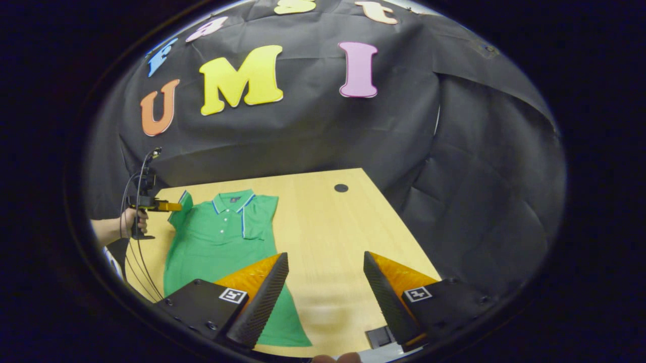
depth of the spot at pixel (244, 236)
No need to be exact.
About 392 mm.

Would you say the spot at pixel (392, 179) is behind the spot at pixel (323, 110), depth-wise, from the camera's view?
Yep.

For the log: distance between the spot at pixel (353, 204) and the spot at pixel (244, 236)? No need to be exact.
About 356 mm.

Estimate the distance between the camera and the spot at pixel (353, 204). No need to be exact.
About 527 mm.

Compute the depth of the spot at pixel (443, 166) in camera coordinates. No need to be exact.
About 645 mm.

